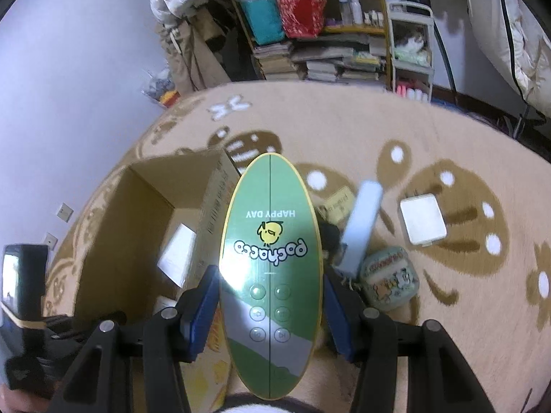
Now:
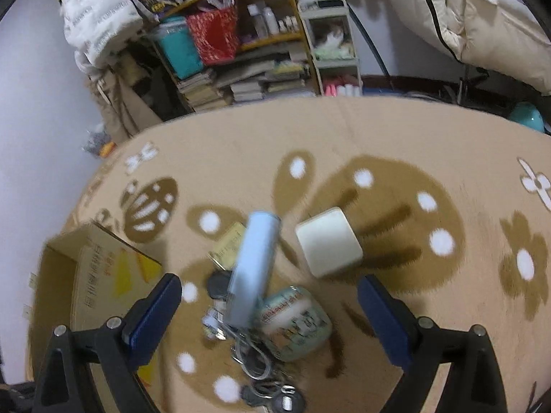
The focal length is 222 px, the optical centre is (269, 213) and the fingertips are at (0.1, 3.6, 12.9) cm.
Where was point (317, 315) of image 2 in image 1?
[411, 273]
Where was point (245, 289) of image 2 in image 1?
[357, 242]
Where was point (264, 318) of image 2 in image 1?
[372, 268]
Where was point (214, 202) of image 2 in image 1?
[320, 164]
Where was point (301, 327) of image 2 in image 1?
[400, 281]
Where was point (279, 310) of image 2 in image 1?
[384, 264]
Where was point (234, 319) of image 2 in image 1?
[343, 266]
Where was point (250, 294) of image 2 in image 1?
[360, 247]
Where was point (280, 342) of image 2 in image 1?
[382, 291]
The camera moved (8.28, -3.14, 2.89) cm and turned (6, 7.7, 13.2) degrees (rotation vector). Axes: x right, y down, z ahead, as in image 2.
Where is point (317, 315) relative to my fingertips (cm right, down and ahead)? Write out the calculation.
Match in image 1: (411, 273)
Lens distortion: too large to triangulate
Depth by eye ≈ 15.0 cm
Right of the camera ≈ 3.6 cm
Down from the camera ≈ 7.5 cm
Offset = (right, down, depth) - fingertips = (3.6, 7.5, 15.0) - (0.1, 3.6, 12.9) = (3.5, 3.9, 2.1) cm
If I closed now, would that point be between the fingertips? no
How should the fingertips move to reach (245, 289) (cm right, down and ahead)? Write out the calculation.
Match in image 1: (357, 242)
Lens distortion: too large to triangulate
Depth by eye ≈ 17.6 cm
Right of the camera ≈ -1.9 cm
Down from the camera ≈ 6.2 cm
Offset = (right, down, depth) - fingertips = (-1.9, 6.2, 17.6) - (0.1, 3.6, 12.9) = (-2.0, 2.6, 4.7) cm
If I closed now, would that point be between the fingertips? no
